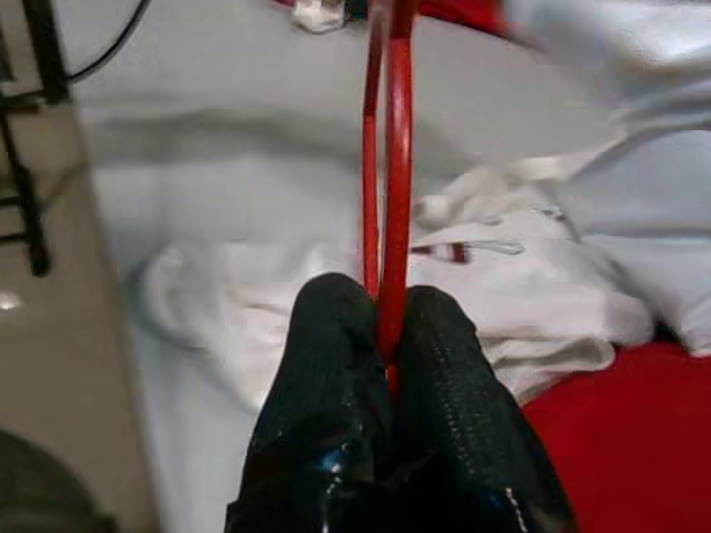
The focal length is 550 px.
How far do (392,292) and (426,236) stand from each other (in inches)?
9.19

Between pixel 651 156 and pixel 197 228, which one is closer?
pixel 651 156

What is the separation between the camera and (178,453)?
22.3cm

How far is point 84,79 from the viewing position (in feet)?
1.405

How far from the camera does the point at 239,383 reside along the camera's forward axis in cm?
23.7

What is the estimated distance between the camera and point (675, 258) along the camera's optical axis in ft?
0.797

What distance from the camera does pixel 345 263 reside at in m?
0.281

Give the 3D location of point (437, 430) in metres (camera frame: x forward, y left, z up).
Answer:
(0.062, -0.009, -0.018)

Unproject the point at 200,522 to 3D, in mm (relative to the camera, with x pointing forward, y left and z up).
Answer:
(206, 59, -97)

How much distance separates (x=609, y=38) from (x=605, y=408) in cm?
15.2

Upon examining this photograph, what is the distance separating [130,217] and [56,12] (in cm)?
32.9

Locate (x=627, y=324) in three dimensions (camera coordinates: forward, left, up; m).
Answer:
(0.265, -0.129, -0.028)

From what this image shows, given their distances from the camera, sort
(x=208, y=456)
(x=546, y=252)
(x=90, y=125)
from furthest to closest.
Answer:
1. (x=90, y=125)
2. (x=546, y=252)
3. (x=208, y=456)

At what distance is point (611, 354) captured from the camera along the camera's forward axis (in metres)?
0.246

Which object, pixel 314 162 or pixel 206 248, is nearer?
pixel 206 248

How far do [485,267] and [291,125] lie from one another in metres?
0.226

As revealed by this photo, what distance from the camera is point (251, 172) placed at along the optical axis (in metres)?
0.376

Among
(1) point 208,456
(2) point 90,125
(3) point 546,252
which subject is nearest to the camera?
(1) point 208,456

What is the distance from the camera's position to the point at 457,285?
0.263 metres

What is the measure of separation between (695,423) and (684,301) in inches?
2.42

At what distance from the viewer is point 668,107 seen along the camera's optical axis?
24.0 centimetres

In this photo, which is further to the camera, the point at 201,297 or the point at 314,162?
the point at 314,162
